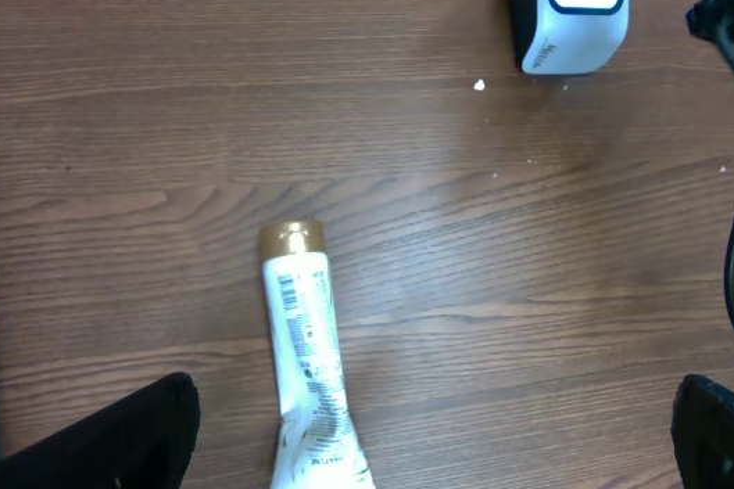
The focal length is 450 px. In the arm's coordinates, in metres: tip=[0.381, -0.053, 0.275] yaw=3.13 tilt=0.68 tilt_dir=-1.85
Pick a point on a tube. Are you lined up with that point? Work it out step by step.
Tube: at (321, 459)
Going straight down, the gripper lands at: (357, 347)
Gap right in the image ≈ -0.024 m
Gap up in the image ≈ -0.073 m
Image right, in the arm's axes = (cos(yaw), sin(yaw)) = (cos(3.13), sin(3.13)) = (-1.000, 0.012)
Image up, in the arm's axes = (-sin(yaw), cos(yaw)) = (-0.012, -1.000)
Move = gap right × image right + gap up × image up = -0.024 × (-1.000, 0.012) + (-0.073) × (-0.012, -1.000) = (0.025, 0.073) m
Goal = tip + move = (0.381, -0.053) + (0.025, 0.073) = (0.406, 0.020) m
Length of the move = √(0.025² + 0.073²) = 0.077 m
Lined up (within 0.02 m)? 0.077 ≥ 0.02, so no
